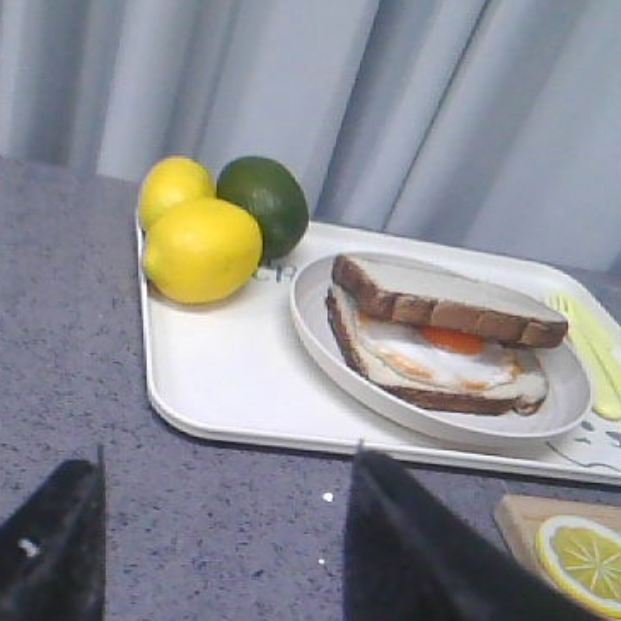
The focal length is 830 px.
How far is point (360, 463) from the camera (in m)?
0.112
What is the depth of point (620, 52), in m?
0.699
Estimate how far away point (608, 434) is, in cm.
53.5
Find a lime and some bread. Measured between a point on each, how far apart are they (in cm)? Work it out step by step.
Lime: at (263, 198), depth ≈ 57.7 cm
Bread: at (449, 301), depth ≈ 50.1 cm
Difference in the image plane ≈ 12.9 cm
Depth difference = 57.7 - 50.1 = 7.6 cm
Distance = sqrt(difference in the image plane^2 + depth difference^2) = sqrt(12.9^2 + 7.6^2) = 15.0 cm
